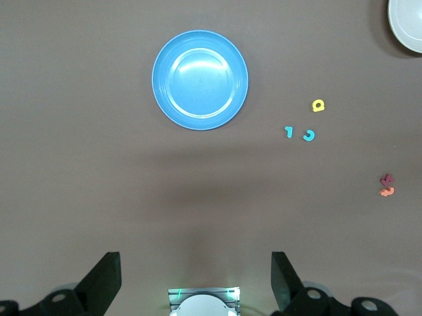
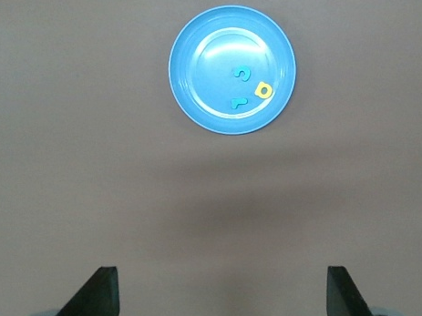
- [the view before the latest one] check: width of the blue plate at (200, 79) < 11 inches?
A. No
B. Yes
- B.
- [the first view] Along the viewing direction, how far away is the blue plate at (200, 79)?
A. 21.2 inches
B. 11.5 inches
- A.
